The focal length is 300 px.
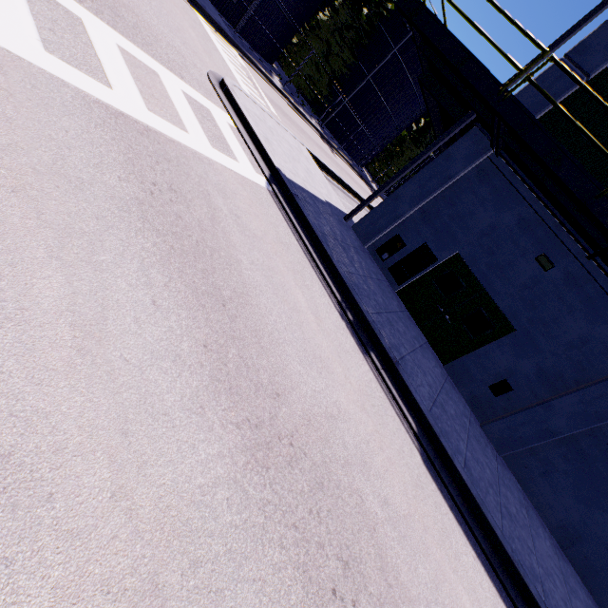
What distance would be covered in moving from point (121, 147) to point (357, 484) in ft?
17.5

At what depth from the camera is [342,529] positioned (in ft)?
10.6

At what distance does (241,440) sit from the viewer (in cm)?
291

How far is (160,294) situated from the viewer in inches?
124

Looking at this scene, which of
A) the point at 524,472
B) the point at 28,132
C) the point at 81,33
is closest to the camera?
the point at 28,132

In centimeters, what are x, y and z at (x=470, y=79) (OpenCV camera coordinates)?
(392, -529, 716)

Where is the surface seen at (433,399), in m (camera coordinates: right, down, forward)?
(3.14, 2.31, 7.37)

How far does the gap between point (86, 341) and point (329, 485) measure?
9.42 ft

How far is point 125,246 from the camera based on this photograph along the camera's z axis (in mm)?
3150

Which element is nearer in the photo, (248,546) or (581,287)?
(248,546)

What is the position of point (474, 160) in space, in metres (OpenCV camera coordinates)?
(5.35, -4.52, 9.54)

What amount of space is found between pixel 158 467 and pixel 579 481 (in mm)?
11317

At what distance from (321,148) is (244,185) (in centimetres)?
1643

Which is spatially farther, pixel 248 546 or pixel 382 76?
pixel 382 76

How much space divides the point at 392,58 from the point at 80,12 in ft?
111

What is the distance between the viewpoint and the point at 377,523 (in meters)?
3.72

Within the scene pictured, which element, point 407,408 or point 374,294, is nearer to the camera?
point 407,408

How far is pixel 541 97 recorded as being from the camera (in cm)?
870

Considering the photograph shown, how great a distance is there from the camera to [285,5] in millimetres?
20328

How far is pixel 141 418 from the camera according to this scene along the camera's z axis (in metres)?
2.33

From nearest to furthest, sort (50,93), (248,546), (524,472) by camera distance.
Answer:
(248,546)
(50,93)
(524,472)

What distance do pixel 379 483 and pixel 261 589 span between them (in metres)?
2.38

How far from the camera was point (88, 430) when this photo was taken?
2037mm
